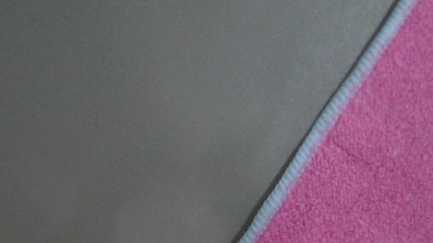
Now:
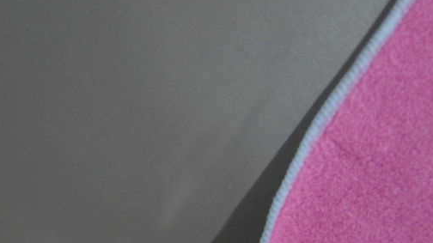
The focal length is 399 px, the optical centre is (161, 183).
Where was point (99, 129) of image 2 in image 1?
[130, 197]
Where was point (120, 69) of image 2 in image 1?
[152, 127]
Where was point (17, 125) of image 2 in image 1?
[35, 199]
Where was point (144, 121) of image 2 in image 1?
[182, 185]
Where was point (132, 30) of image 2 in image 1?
[165, 81]
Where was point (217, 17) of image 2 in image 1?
[263, 60]
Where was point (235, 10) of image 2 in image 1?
[284, 50]
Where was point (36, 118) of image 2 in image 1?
[57, 189]
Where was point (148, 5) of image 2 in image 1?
[181, 52]
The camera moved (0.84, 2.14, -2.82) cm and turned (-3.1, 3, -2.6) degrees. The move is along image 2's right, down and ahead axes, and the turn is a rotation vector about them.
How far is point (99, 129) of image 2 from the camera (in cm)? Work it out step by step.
Match in image 1: (130, 197)
Lens distortion: small
Corrected for the turn = (130, 197) rotated by (3.1, -3, 2.6) degrees = (109, 174)
Disparity in y = 174 - 129 = 45 px
Pixels from centre = 174 - 183 = -9 px
Depth = (focal length * move down - pixels from centre * move ahead) / disparity = (399 * 2.14 - (-9) * (-2.82)) / 45 = (853.86 - 25.38) / 45 = 828.48 / 45 = 18.4 cm
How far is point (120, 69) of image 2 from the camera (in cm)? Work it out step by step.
Match in image 1: (152, 127)
Lens distortion: small
Corrected for the turn = (152, 127) rotated by (3.1, -3, 2.6) degrees = (134, 104)
Disparity in y = 104 - 69 = 35 px
Pixels from centre = 104 - 183 = -79 px
Depth = (focal length * move down - pixels from centre * move ahead) / disparity = (399 * 2.14 - (-79) * (-2.82)) / 35 = (853.86 - 222.78) / 35 = 631.08 / 35 = 18.0 cm
